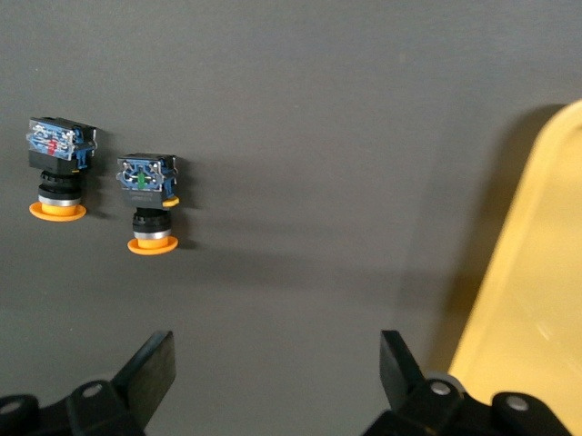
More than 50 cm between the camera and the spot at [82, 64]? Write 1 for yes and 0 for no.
0
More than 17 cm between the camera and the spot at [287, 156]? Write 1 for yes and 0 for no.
1
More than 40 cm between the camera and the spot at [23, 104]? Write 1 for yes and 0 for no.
0
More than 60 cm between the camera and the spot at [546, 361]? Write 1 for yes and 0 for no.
0
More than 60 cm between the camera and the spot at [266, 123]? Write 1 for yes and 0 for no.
0
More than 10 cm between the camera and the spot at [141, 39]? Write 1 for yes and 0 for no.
1
